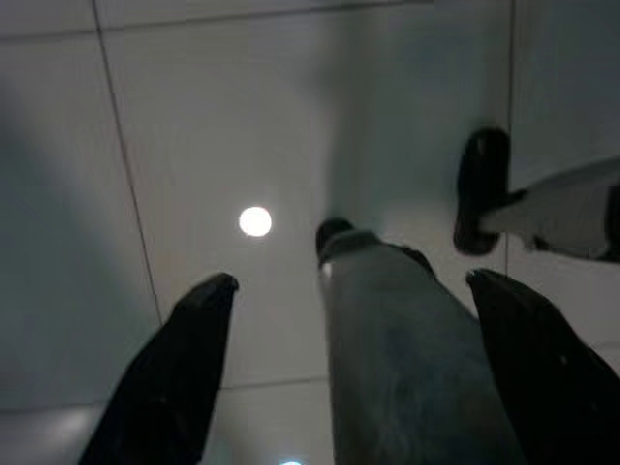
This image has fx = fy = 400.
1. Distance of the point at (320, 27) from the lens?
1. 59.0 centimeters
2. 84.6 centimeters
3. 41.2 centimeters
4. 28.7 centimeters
1
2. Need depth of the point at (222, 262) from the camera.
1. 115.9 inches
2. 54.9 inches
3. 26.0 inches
3
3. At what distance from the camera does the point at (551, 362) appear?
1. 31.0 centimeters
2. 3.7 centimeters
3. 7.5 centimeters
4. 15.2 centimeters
3
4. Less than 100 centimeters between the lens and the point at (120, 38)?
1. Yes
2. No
1
